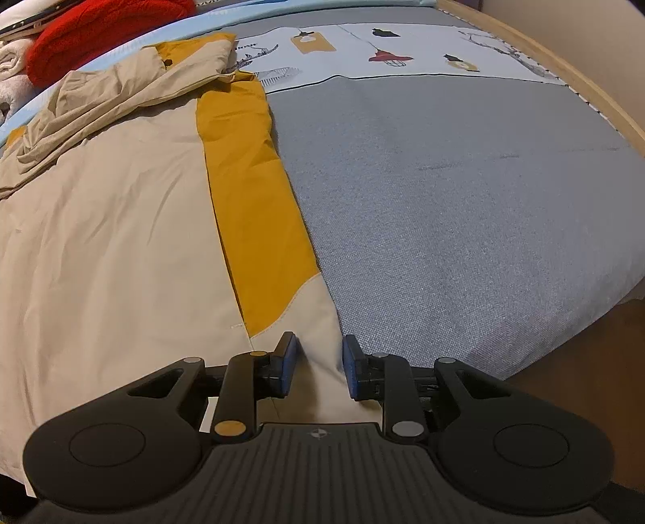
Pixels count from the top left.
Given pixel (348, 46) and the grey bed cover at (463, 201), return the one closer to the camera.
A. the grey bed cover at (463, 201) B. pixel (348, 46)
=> A
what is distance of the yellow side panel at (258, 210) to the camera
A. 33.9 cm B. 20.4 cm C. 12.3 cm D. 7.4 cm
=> B
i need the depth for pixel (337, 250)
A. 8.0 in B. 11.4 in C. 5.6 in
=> A
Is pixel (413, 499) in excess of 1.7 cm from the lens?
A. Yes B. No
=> A
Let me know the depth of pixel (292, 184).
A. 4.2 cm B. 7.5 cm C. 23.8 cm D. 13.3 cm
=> C
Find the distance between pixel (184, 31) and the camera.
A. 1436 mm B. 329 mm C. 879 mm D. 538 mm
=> D
